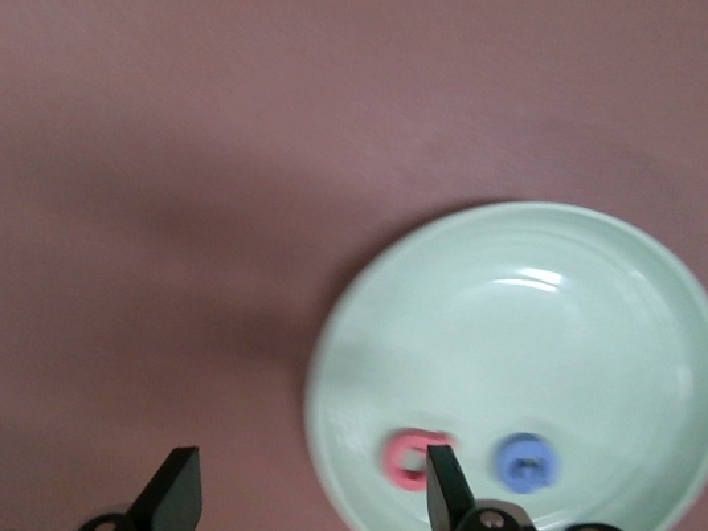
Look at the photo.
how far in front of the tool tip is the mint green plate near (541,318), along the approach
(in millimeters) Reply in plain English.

About 94 millimeters.

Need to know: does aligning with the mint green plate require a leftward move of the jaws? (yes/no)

no

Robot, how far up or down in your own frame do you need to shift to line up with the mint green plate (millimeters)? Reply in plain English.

Offset is 29 millimeters up.

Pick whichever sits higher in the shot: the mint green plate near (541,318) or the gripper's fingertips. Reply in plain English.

The mint green plate near (541,318) is higher in the shot.

